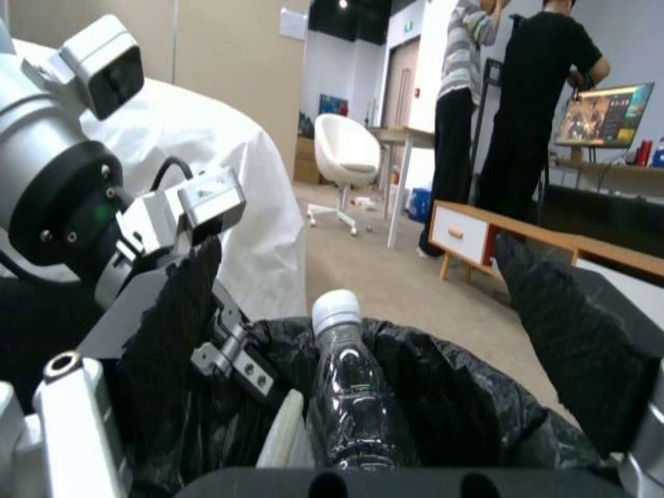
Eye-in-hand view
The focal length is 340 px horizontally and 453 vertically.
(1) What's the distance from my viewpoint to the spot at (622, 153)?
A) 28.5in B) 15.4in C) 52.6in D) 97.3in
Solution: D)
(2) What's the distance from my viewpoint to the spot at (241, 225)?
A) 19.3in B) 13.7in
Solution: A)
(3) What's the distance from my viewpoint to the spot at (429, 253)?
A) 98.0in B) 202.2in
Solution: A)
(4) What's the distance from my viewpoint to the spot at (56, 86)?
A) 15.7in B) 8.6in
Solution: B)
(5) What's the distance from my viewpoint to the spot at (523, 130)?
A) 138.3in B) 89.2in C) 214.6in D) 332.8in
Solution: B)
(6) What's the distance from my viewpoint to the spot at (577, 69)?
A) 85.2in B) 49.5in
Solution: A)
